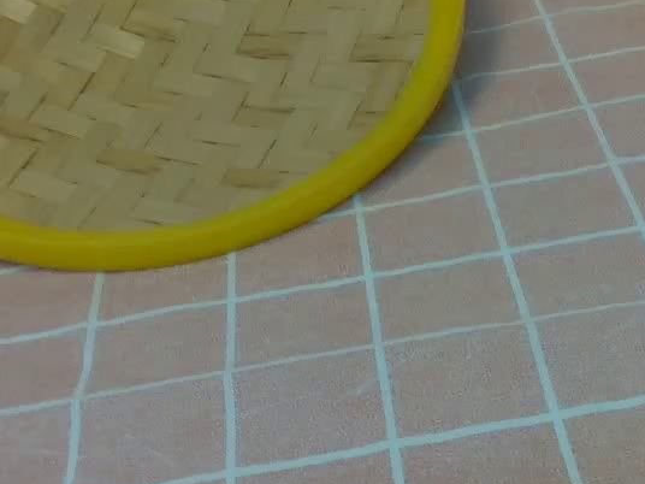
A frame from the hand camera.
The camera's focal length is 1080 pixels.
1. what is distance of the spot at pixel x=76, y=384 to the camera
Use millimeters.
340 millimeters
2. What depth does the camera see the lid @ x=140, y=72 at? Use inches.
17.6 inches
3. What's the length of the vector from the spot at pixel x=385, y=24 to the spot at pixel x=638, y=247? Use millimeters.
145 millimeters
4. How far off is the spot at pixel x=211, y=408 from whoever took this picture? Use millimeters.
322 millimeters
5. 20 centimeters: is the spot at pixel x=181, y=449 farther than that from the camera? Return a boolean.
true
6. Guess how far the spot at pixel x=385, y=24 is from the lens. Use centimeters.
43.5 centimeters
